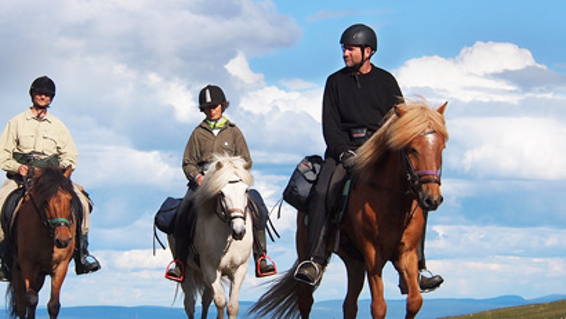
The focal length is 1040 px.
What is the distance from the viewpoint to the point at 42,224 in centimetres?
1721

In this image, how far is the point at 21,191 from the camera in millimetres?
17797

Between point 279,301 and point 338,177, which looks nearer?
point 338,177

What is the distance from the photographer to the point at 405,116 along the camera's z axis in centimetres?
1248

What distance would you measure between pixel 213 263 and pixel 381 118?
13.3ft

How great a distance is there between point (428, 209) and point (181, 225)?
6.41m

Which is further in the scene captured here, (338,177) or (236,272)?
(236,272)

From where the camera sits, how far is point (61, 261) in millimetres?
17478

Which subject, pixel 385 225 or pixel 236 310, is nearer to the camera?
pixel 385 225

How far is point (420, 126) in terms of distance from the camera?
12.3 metres

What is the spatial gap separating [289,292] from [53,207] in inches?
157

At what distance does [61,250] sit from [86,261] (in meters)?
0.69

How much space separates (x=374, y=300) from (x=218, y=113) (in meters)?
5.62

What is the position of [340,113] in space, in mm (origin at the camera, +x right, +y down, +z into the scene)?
(767, -612, 14027)

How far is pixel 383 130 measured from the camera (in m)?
12.8

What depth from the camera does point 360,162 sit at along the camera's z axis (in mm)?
13109

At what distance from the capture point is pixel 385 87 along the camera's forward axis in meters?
14.0

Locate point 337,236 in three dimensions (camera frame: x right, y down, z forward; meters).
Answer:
(0.72, 1.02, 13.93)

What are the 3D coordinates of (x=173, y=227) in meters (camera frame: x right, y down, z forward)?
(-1.88, 1.16, 17.87)

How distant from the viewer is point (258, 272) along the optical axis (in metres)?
17.1

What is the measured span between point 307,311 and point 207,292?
6.42ft
